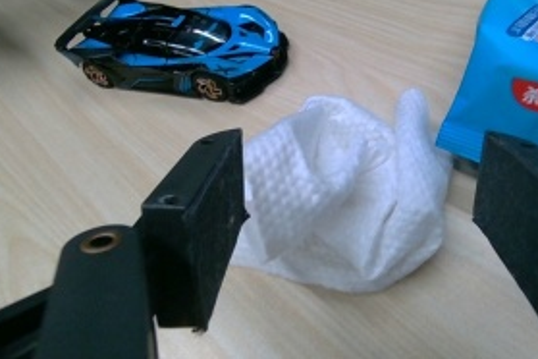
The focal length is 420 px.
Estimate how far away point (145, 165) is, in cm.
22.8
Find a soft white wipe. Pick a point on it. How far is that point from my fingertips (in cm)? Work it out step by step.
Where the fingertips would meet: pixel (352, 151), depth ≈ 11.2 cm
Soft white wipe: pixel (346, 176), depth ≈ 15.1 cm
Ahead = object depth − fingertip depth = 15.1 − 11.2 = 3.9 cm
Right of the fingertips ≈ 0.1 cm
Down from the fingertips ≈ 1.1 cm
Straight-line distance = √(ahead² + right² + down²) = √(3.9² + 0.1² + 1.1²) = 4.1 cm
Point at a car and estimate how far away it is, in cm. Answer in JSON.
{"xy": [207, 53], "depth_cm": 25.3}
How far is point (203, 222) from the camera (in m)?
0.072
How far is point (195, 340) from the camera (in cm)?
15.9
